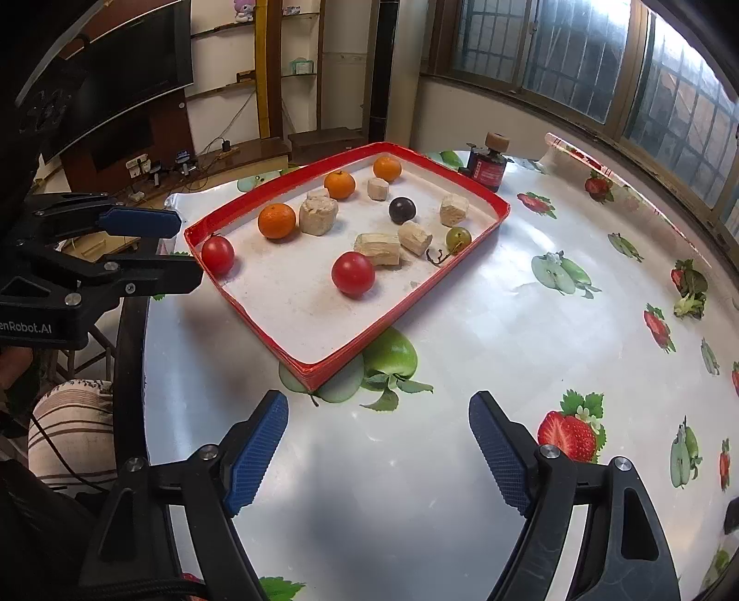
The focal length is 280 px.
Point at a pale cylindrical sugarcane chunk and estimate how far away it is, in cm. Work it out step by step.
Pixel: (381, 249)
Edges: (376, 233), (376, 265)
Size in the image = 265 - 233 = 32 px
Physical size: about 2.6 cm
Depth = focal length * physical size / size in the image = 280 * 2.6 / 32 = 22.8 cm
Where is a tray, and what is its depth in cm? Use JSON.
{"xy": [281, 286], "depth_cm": 21.9}
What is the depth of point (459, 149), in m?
1.602
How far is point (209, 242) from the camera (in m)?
0.207
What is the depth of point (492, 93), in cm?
117.2
